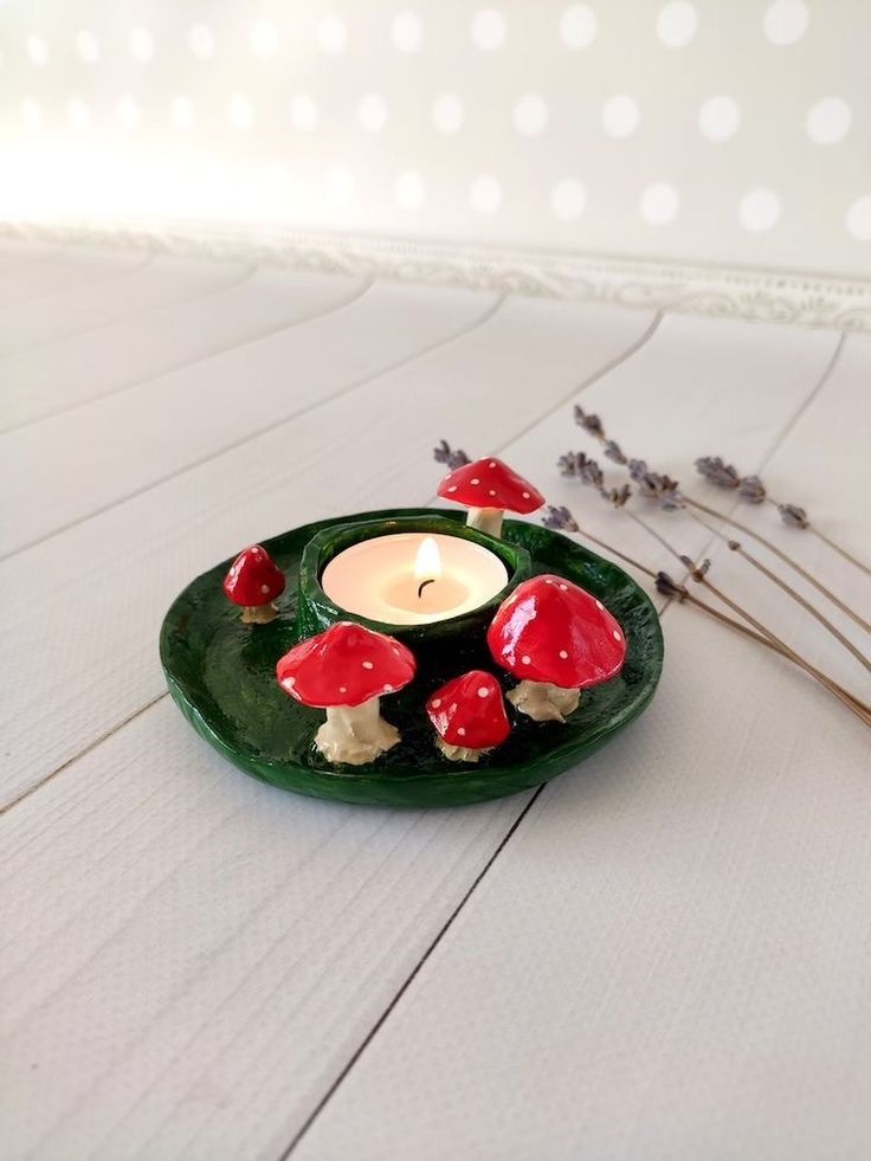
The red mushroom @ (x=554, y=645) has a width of 1.1 inches.
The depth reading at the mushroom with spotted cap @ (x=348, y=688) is 11.3 inches.
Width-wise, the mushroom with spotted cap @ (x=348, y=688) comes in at 1.0 inches.
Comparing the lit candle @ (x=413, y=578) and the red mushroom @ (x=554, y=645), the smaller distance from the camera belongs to the red mushroom.
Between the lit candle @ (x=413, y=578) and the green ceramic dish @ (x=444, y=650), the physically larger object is the green ceramic dish.
